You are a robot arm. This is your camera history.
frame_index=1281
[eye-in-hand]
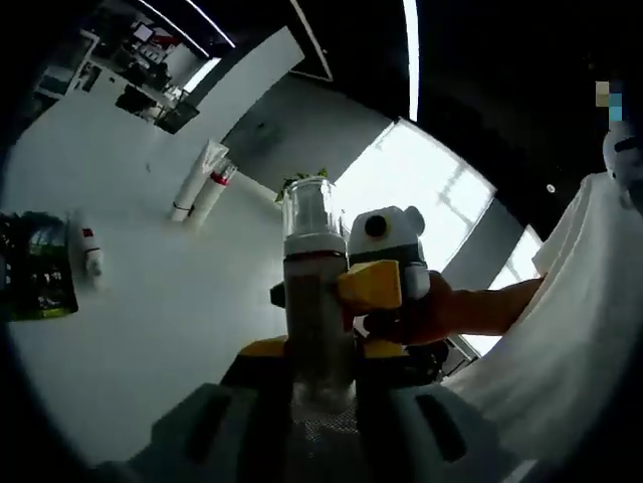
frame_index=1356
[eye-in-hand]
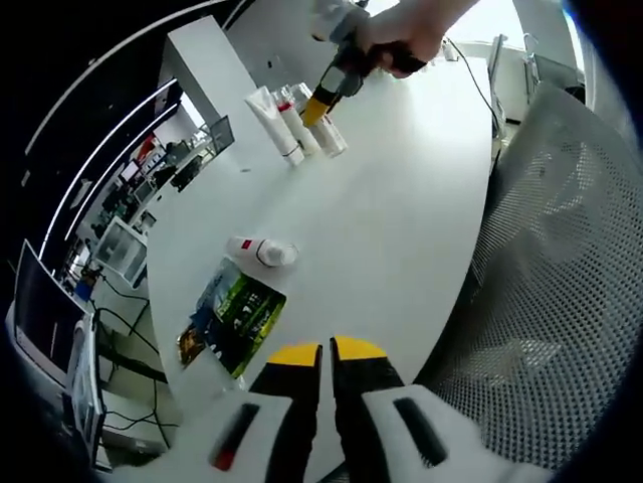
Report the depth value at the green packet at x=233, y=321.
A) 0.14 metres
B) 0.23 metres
B)
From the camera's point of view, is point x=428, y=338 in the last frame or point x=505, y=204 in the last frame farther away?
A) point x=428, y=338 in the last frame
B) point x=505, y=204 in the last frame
B)
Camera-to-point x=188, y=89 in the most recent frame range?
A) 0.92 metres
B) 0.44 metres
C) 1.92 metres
C)
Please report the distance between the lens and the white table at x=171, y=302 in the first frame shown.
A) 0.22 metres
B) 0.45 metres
A)
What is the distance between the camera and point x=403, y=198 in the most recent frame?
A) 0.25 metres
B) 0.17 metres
A)
